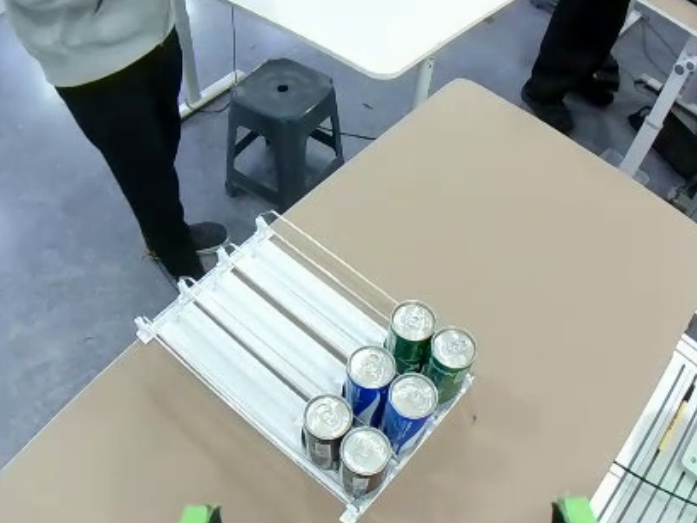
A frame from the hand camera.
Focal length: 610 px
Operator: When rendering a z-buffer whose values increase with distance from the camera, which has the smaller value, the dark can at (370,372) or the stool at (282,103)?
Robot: the dark can
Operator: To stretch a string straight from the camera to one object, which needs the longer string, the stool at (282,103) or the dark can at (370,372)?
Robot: the stool
